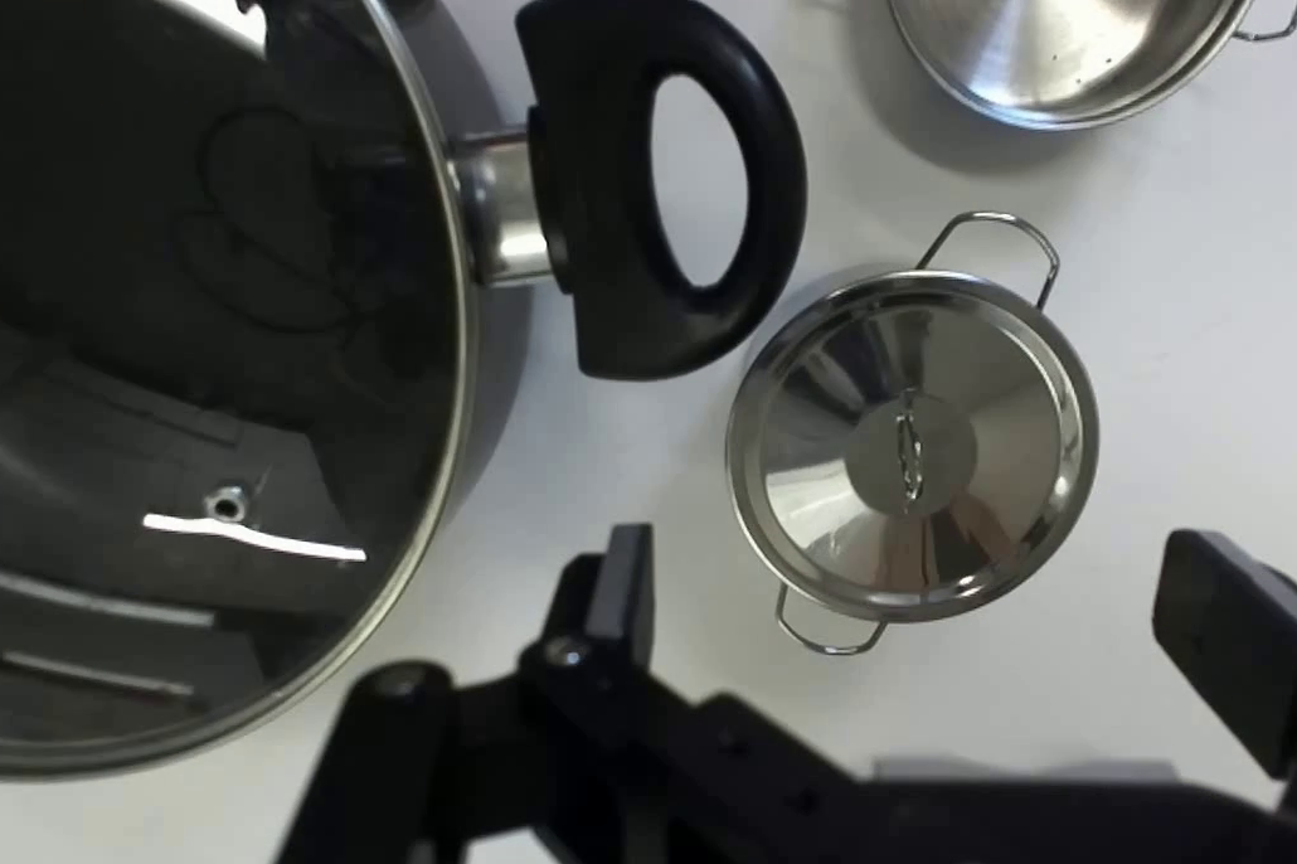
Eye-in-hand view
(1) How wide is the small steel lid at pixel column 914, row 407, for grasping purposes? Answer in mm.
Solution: 99 mm
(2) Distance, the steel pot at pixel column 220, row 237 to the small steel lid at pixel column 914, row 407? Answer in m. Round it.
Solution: 0.23 m
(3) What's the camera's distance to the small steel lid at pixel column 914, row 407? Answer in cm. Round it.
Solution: 25 cm
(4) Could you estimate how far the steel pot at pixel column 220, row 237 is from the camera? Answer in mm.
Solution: 303 mm
